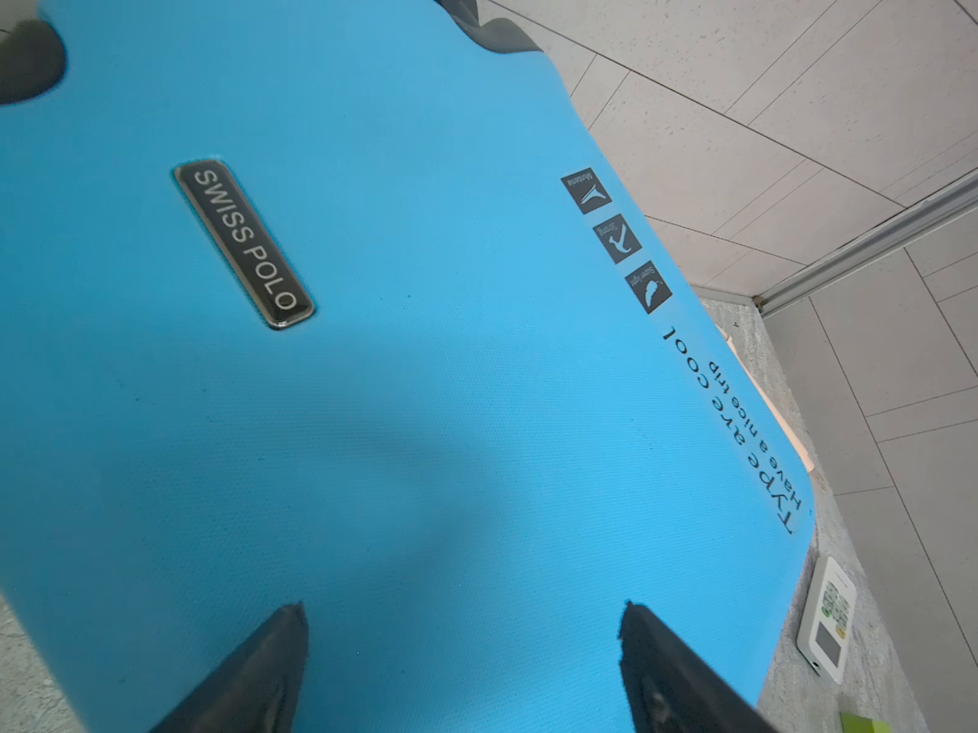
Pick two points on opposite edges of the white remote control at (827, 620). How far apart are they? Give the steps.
Actual span ≈ 13.3 cm
Edges: (817, 671), (839, 565)
Span in the image = √((839 - 817)² + (671 - 565)²) = 108 px
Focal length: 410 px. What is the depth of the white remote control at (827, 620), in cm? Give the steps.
Distance = focal length · actual span / span in the image = 410 · 13.3 / 108 = 50.5 cm
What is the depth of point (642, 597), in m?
0.148
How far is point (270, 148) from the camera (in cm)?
14.5
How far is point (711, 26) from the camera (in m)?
0.326
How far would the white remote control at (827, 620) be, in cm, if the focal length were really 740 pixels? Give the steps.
Distance = focal length · actual span / span in the image = 740 · 13.3 / 108 = 91.1 cm
